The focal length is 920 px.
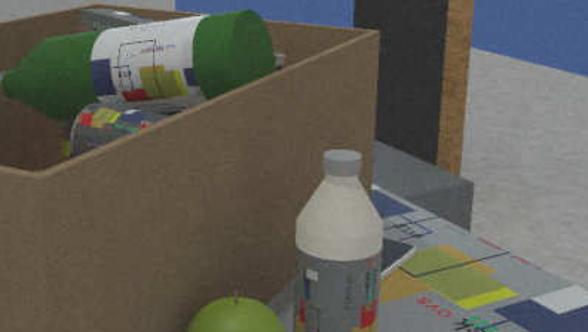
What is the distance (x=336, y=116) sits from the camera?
970 mm

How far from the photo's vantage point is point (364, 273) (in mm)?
716

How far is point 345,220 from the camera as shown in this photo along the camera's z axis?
704 millimetres

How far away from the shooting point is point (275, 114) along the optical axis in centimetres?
82.7

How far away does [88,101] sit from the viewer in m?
0.897

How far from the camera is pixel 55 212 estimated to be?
556mm

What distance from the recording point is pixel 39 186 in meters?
0.539

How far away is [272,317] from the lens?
0.709 meters
